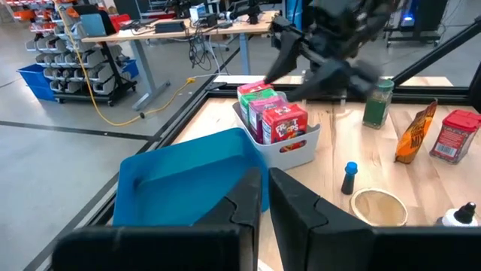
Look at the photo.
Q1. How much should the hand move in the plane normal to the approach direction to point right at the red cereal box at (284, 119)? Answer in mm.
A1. 63 mm right; 61 mm down

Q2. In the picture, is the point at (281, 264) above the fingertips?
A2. no

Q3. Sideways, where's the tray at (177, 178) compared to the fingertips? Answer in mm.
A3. 150 mm left

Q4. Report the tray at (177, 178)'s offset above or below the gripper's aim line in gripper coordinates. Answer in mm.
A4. 202 mm down

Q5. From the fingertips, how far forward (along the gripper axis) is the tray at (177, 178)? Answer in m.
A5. ~0.362 m

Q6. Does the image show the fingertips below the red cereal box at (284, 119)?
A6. yes

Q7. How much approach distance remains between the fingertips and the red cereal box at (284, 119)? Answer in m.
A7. ~0.320 m

